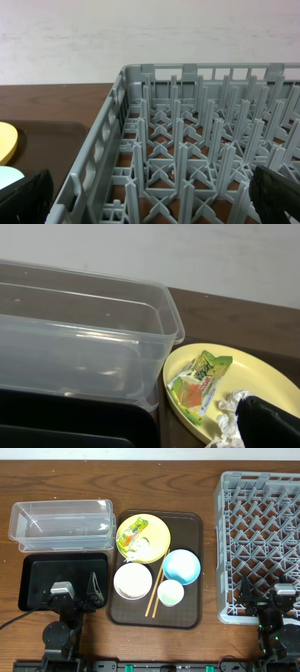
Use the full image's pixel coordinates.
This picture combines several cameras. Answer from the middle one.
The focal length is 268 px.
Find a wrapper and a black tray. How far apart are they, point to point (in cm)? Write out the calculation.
Wrapper: at (200, 384), depth ≈ 34.0 cm
Black tray: at (12, 424), depth ≈ 26.0 cm
Gap in the image plane ≈ 21.1 cm
Depth gap = 34.0 - 26.0 = 8.0 cm
Straight-line distance = sqrt(gap in the image plane^2 + depth gap^2) = sqrt(21.1^2 + 8.0^2) = 22.6 cm
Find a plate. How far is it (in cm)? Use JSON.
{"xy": [274, 384], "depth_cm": 35.8}
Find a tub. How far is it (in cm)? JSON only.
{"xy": [20, 326], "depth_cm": 24.6}
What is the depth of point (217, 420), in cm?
29.9
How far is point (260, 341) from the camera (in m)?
0.47
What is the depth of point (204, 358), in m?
0.37
